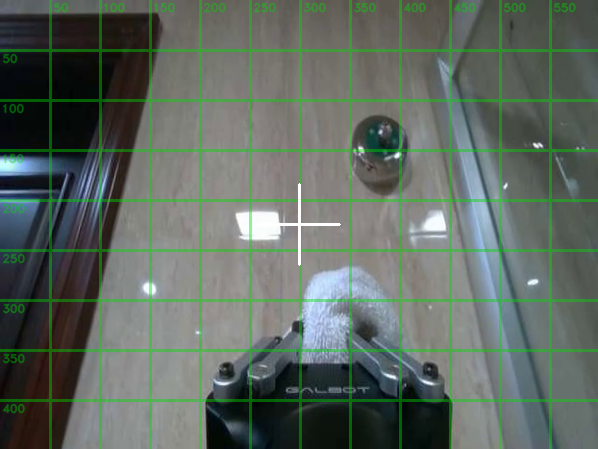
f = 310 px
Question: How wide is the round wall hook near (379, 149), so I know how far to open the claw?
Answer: Roughly 86 millimetres

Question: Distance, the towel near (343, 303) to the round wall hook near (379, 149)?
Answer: Roughly 326 millimetres

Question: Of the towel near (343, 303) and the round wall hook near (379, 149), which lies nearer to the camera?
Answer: The towel

